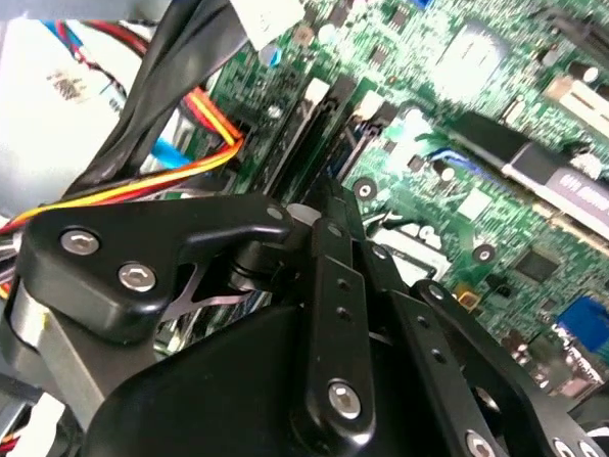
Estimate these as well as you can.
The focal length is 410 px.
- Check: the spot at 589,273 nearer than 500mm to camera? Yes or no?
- Yes.
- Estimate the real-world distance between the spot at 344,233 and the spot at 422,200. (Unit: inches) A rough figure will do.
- Roughly 3in.
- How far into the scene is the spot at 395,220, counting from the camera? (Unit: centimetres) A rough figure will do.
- Roughly 20cm.
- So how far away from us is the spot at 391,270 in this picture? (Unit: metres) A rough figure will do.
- Roughly 0.12m.
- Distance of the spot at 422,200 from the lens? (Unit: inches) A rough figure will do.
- Roughly 8in.
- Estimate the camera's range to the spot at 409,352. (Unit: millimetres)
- Roughly 85mm.
